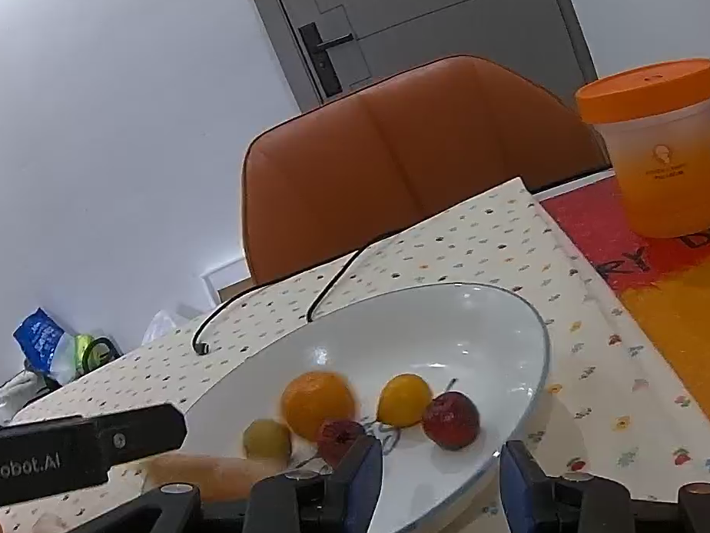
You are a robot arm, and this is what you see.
If I tell you to grab whichever is farther right in the image, which do you take, the orange-lidded jar or the small yellow fruit at pixel (x=406, y=397)?
1) the orange-lidded jar
2) the small yellow fruit
1)
To approach the small yellow fruit at pixel (x=406, y=397) from the side facing the orange-lidded jar, do I come in from the left or right, in the camera view?
1) right
2) left
1)
If this photo were flipped left to right, which half would the part of the white plate at pixel (x=483, y=338) appear in, right or left?
1) left
2) right
1)
